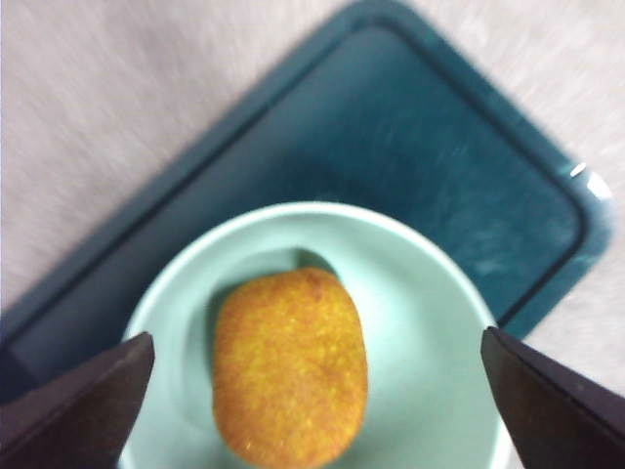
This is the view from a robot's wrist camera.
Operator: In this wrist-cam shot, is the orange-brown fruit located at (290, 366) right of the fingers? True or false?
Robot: False
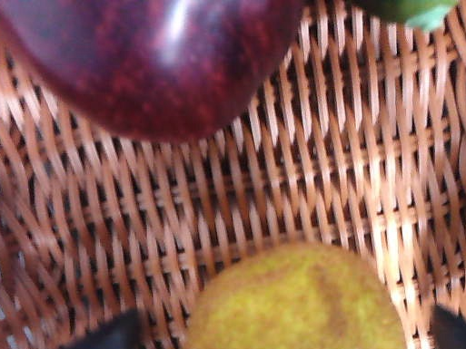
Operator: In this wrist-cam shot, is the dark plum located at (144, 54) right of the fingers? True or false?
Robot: False
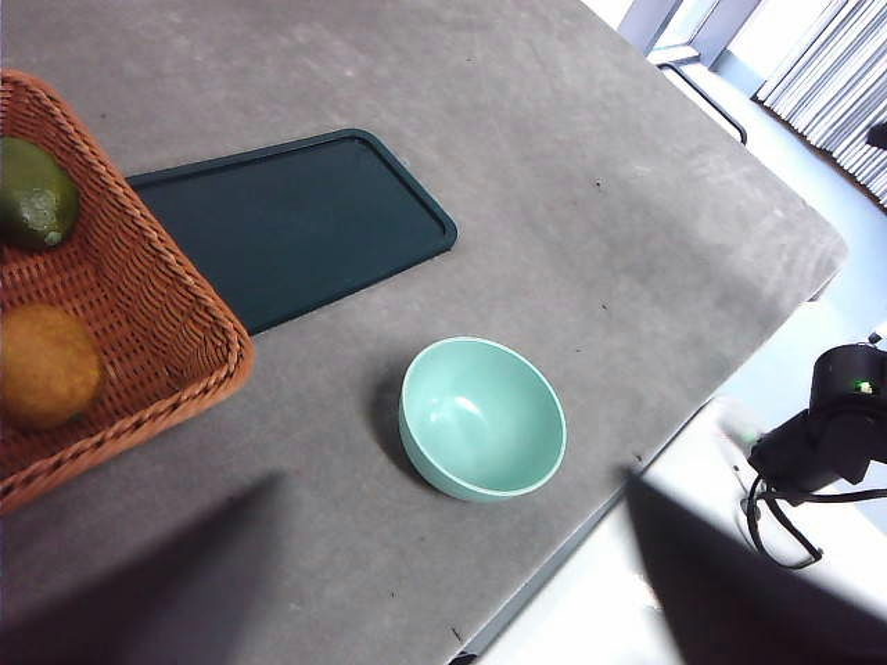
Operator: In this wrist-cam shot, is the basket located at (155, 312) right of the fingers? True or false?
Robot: False
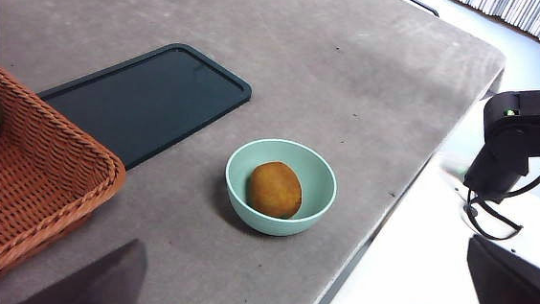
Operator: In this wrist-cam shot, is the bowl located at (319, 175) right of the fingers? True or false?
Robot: True
